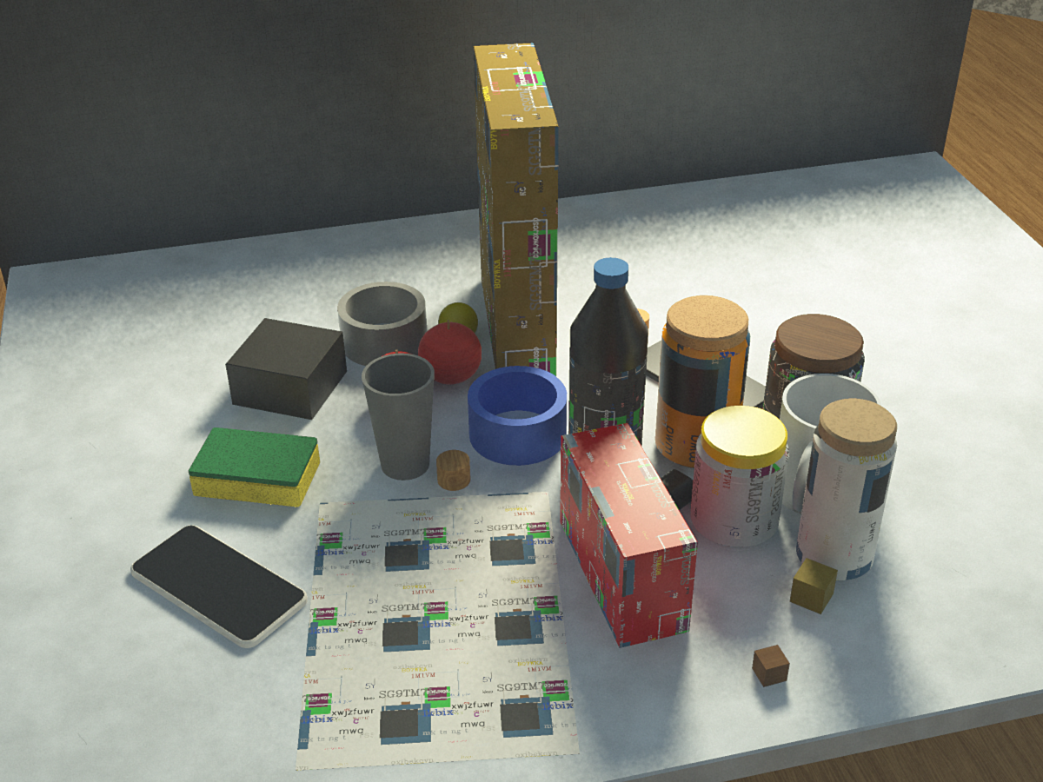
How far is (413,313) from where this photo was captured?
137.0 cm

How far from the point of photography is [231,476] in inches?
46.78

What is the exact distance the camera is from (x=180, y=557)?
3.728ft

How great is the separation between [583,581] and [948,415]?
17.08 inches

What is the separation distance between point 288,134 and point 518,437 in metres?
0.533

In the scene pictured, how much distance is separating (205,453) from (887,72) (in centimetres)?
100.2

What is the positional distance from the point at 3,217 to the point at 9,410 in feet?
0.979

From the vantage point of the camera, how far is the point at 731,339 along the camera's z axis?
3.779 feet

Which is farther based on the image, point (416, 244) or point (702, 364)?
point (416, 244)

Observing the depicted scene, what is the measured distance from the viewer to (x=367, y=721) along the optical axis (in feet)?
3.284

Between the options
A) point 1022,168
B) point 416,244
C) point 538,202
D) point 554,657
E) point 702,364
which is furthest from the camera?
point 1022,168

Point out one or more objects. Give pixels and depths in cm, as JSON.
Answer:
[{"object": "cup", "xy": [401, 412], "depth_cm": 117.1}, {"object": "sponge", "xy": [255, 467], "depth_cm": 119.8}]

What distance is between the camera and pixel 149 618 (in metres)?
1.090

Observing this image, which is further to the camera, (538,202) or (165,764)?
(538,202)

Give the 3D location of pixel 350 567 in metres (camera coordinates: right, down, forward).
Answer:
(-0.148, 0.153, 1.135)

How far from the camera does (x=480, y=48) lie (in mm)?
1338

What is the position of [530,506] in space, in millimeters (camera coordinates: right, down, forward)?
(8, 106, 1196)

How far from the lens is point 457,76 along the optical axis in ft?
5.050
